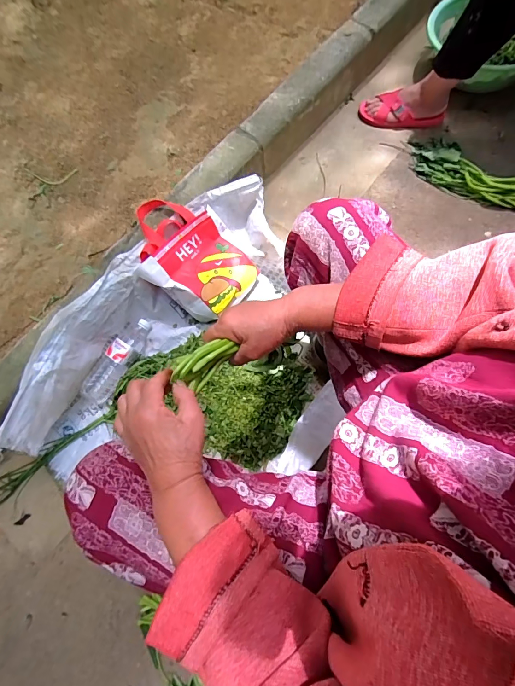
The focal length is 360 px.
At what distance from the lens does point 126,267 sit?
792 mm

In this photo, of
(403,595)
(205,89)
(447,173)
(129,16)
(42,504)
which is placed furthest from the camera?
(129,16)

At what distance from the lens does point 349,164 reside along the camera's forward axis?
1.00 meters

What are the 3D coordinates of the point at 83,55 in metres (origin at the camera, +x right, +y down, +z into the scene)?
(-0.592, -0.975, 1.208)

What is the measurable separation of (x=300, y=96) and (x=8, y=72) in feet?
3.27

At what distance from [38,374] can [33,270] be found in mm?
338

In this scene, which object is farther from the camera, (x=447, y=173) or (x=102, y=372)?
(x=447, y=173)

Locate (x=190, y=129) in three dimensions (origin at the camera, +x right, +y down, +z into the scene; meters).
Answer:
(-0.194, -0.613, 1.022)

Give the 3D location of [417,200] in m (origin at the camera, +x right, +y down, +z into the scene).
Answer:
(0.426, -0.380, 0.951)

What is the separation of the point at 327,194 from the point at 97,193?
2.083 ft

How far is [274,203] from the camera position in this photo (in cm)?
99.3

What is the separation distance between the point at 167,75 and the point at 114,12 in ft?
1.51

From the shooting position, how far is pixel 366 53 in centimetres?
104.2

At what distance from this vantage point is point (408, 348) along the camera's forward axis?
1.202 ft

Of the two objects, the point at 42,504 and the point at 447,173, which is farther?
the point at 447,173

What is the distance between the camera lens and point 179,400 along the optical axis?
1.177ft

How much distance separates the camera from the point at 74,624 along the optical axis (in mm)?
682

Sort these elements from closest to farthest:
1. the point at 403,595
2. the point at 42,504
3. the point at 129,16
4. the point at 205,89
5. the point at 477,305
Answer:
1. the point at 403,595
2. the point at 477,305
3. the point at 42,504
4. the point at 205,89
5. the point at 129,16

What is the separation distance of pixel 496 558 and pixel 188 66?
140.6cm

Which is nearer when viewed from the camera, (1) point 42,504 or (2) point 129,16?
(1) point 42,504

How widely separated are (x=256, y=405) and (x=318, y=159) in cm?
73.5

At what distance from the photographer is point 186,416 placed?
345 mm

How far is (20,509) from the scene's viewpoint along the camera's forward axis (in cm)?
76.5
